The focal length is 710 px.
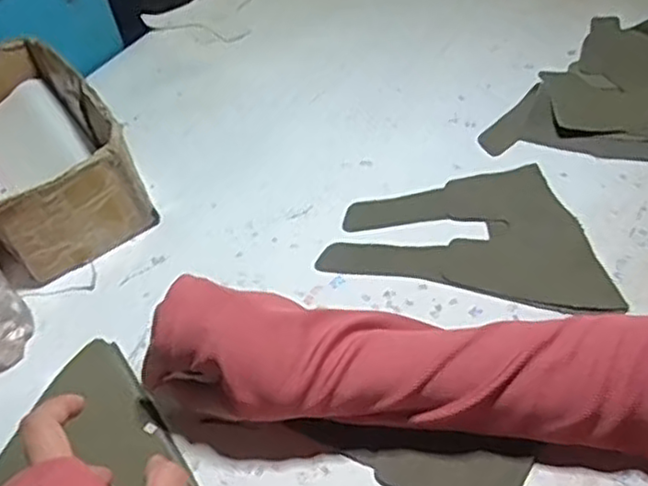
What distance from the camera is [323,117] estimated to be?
622mm

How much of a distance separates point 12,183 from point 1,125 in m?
0.059

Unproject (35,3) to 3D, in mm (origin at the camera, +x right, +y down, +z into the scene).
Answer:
(-242, -201, 654)

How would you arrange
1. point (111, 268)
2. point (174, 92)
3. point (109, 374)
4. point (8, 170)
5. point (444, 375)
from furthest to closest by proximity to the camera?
point (174, 92) > point (8, 170) > point (111, 268) > point (109, 374) > point (444, 375)

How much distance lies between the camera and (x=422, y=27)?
706mm

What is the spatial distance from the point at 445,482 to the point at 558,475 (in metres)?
0.066

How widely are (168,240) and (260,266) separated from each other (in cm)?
8.0

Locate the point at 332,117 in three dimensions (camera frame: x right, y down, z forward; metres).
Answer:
(0.009, -0.107, 0.623)

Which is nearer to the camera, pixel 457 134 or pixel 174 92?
pixel 457 134

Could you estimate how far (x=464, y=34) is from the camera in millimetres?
686

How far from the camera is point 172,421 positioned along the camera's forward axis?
447 millimetres

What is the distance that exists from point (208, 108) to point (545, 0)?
36.9 cm

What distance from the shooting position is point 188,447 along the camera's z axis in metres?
0.432

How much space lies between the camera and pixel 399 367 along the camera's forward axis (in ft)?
1.289

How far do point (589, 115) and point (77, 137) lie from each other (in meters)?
0.416

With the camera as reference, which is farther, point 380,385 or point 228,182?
point 228,182

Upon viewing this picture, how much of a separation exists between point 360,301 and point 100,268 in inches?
7.73

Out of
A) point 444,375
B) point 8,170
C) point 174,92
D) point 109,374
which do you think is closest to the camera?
point 444,375

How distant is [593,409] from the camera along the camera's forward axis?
0.365 m

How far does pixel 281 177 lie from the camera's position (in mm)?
578

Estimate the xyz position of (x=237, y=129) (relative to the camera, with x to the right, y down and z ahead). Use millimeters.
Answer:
(-72, -96, 627)

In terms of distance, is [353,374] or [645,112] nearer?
[353,374]

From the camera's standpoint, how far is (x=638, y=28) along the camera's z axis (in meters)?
0.628
